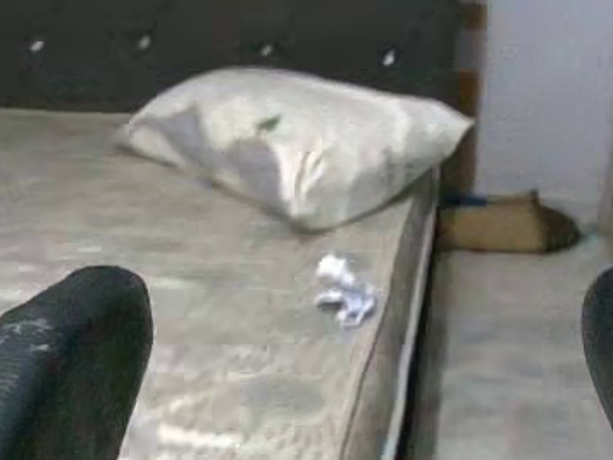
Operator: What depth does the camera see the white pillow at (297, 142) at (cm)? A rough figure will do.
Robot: 104
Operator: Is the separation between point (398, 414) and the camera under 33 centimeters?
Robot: No
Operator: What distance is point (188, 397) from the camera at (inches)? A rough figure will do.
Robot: 28
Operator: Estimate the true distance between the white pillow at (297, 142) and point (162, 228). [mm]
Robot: 242
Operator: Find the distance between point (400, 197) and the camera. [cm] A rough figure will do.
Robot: 114
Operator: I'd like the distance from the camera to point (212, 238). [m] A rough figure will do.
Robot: 1.04
